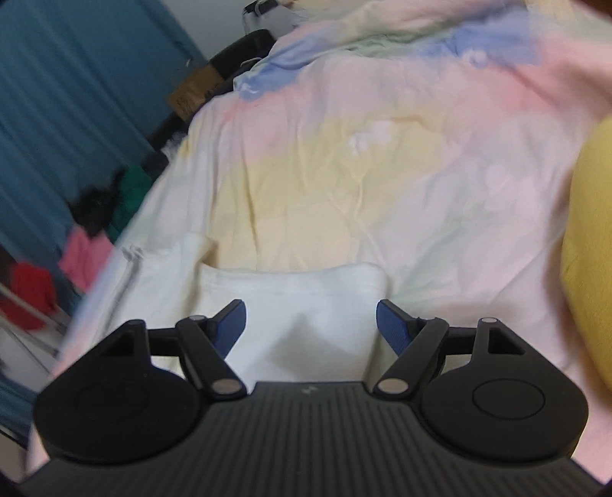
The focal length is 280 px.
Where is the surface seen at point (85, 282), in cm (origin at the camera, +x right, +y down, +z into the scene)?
(-107.9, 19.9, 102.8)

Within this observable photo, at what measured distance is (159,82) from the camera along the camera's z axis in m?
1.366

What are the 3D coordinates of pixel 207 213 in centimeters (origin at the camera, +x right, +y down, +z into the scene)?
(-15.7, -4.2, 40.8)

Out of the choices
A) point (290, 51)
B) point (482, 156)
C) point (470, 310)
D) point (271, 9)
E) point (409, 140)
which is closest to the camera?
point (470, 310)

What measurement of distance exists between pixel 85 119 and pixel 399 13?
1.634 meters

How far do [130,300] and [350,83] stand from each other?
1.614ft

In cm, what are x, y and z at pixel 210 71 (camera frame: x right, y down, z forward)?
(-54.9, -92.7, 128.7)

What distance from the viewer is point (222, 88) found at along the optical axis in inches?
37.08

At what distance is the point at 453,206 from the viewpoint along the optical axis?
0.778ft

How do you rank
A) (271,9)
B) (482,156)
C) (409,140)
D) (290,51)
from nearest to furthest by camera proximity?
(482,156) → (409,140) → (290,51) → (271,9)

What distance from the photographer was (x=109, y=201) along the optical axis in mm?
1073

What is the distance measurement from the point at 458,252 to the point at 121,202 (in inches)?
52.29

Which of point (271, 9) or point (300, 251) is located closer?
point (300, 251)

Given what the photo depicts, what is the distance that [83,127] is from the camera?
1126 millimetres

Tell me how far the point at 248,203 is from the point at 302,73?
1.178 ft

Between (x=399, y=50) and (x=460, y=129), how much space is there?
254 millimetres

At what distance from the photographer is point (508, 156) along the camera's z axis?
22.5cm

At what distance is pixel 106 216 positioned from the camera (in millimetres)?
1067

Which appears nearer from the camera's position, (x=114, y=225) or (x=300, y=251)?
(x=300, y=251)

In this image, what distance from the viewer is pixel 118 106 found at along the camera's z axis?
1.239m

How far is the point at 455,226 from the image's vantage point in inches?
8.93

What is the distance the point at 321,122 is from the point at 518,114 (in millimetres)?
269

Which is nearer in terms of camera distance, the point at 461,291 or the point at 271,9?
the point at 461,291
